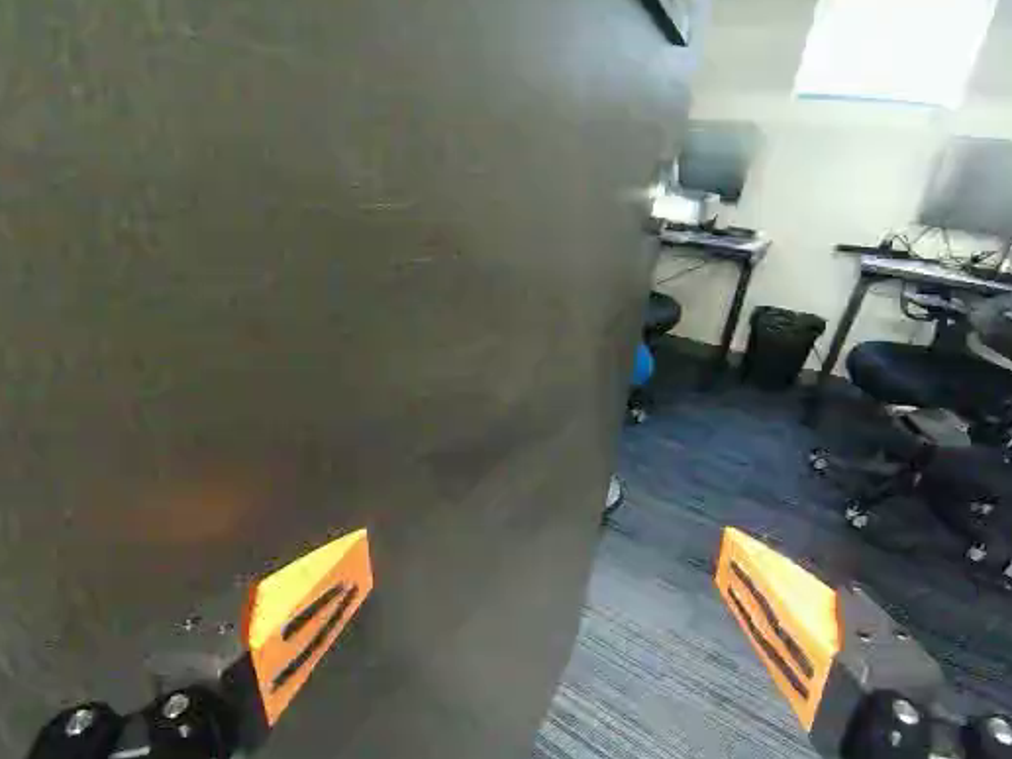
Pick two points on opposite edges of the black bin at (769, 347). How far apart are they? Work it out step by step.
True size ≈ 33.2 cm
Opposite edges: (748, 343), (809, 356)
Size in pixels = √((809 - 748)² + (356 - 343)²) = 62 px
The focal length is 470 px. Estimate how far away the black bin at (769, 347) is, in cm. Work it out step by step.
Depth = focal length · true size / size in pixels = 470 · 33.2 / 62 = 251.7 cm
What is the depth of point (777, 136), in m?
2.402
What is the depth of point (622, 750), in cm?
94.1
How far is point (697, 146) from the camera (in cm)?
243.1
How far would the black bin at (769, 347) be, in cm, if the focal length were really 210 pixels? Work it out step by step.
Depth = focal length · true size / size in pixels = 210 · 33.2 / 62 = 112.5 cm
